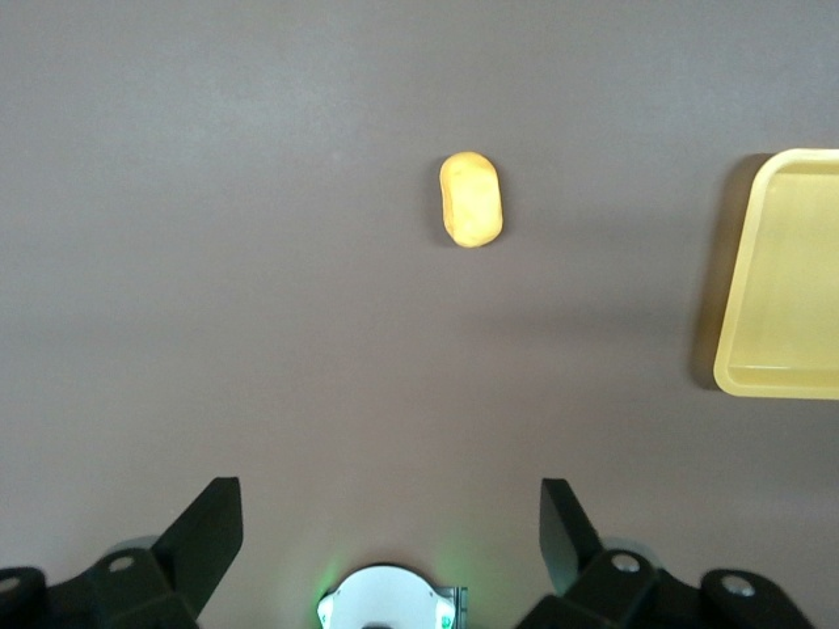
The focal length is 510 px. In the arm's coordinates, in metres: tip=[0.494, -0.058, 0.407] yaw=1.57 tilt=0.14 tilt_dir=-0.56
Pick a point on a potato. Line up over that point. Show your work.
Potato: at (471, 198)
Spot straight below the gripper: (442, 298)
Gap right in the image ~ 0.031 m
Gap up in the image ~ 0.107 m
Image right, in the arm's axes = (cos(yaw), sin(yaw)) = (cos(1.57), sin(1.57)) = (0.001, 1.000)
Image up, in the arm's axes = (-sin(yaw), cos(yaw)) = (-1.000, 0.001)
Move = gap right * image right + gap up * image up = 0.031 * (0.001, 1.000) + 0.107 * (-1.000, 0.001) = (-0.107, 0.031) m
Goal = tip + move = (0.494, -0.058) + (-0.107, 0.031) = (0.387, -0.027) m
Length of the move = sqrt((-0.107)**2 + 0.031**2) = 0.111 m
Lined up before moving (within 0.02 m)? 0.111 >= 0.02, so no
